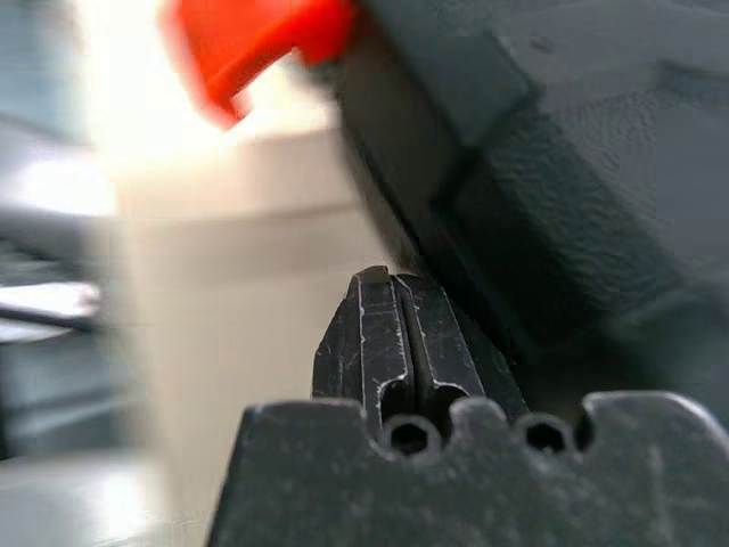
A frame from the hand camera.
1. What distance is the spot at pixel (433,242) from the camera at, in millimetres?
85 millimetres
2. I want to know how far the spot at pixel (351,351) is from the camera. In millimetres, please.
66 millimetres
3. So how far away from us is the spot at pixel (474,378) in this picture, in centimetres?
6.3 centimetres
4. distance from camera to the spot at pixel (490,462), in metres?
0.047 metres
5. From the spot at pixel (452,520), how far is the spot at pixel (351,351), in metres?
0.029 metres
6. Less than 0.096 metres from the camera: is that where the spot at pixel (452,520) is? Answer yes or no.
yes
